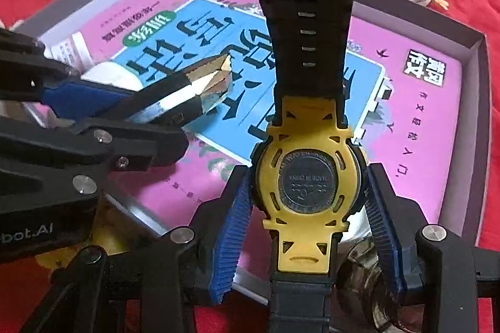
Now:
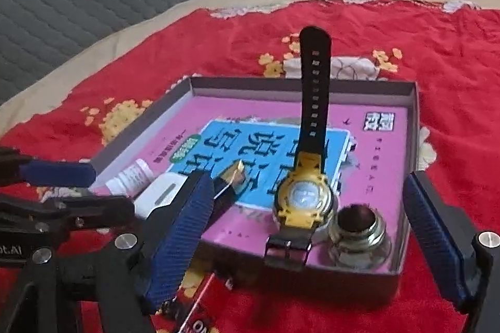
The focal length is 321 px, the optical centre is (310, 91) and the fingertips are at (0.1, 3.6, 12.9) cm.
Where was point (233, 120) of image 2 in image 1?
[226, 4]
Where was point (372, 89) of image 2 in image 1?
[421, 20]
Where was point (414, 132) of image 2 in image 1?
[470, 101]
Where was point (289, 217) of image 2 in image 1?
[286, 231]
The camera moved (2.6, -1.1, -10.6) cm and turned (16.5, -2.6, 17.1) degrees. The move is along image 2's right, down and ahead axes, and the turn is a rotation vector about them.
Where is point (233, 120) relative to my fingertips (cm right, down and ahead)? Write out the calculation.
Same point in image 1: (226, 4)
Lens distortion: small
With the camera's turn undone = (226, 4) rotated by (-16.5, 2.6, -17.1) degrees = (236, 123)
Disparity in x = 236 - 233 = 3 px, too small to triangulate
Depth by eye ≈ 36.7 cm
Right of the camera ≈ -9.1 cm
Down from the camera ≈ 3.5 cm
From the fingertips = (right, down, depth) - fingertips = (-9.1, 3.5, 36.7) - (0.1, 3.6, 12.9) = (-9.2, -0.1, 23.8) cm
Is that point where the fingertips would close? no
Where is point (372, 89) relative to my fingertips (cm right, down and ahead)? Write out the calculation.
Same point in image 1: (421, 20)
Lens distortion: too large to triangulate
Depth by eye ≈ 35.3 cm
Right of the camera = (x - centre x) · depth / focal length = (372 - 310) · 35.3 / 321 = 6.8 cm
Down from the camera = (y - centre y) · depth / focal length = (89 - 91) · 35.3 / 321 = -0.2 cm
From the fingertips = (right, down, depth) - fingertips = (6.8, -0.2, 35.3) - (0.1, 3.6, 12.9) = (6.7, -3.8, 22.4) cm
Is that point where the fingertips would close? no
